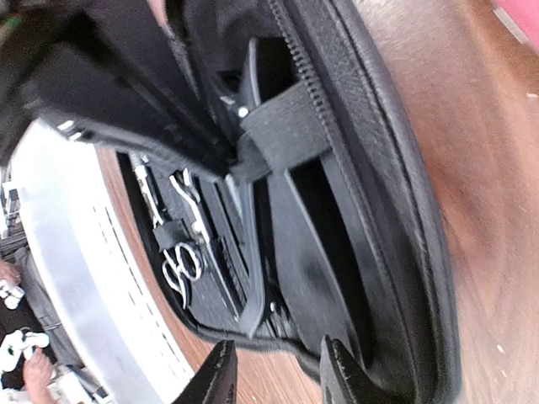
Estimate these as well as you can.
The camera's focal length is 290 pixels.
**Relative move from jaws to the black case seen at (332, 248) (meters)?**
Right 0.016 m / up 0.041 m / forward 0.007 m

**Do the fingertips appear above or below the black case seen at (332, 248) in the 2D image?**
Below

